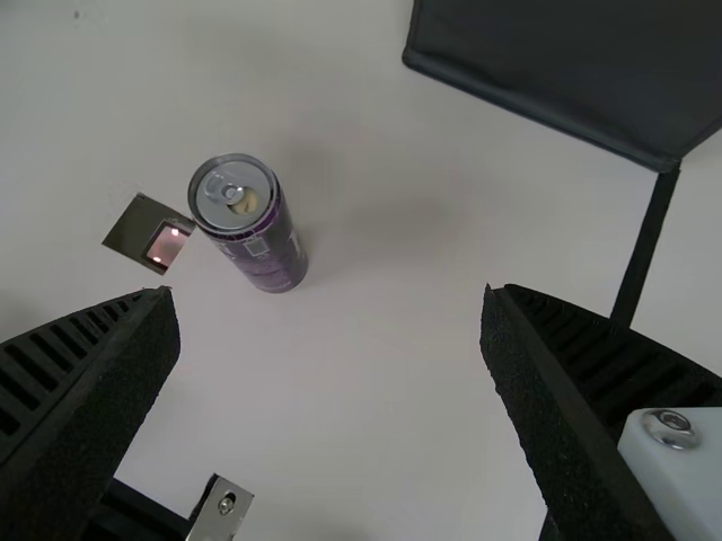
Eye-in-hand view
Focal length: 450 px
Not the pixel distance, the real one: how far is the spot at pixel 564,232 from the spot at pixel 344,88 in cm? 26.7 cm
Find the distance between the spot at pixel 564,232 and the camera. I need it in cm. 42.3 cm
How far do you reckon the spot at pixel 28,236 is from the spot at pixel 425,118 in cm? 40.6 cm
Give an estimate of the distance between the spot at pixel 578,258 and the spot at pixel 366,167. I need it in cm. 22.1 cm
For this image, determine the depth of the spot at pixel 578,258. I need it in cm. 41.6 cm
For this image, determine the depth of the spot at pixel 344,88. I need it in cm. 46.6 cm
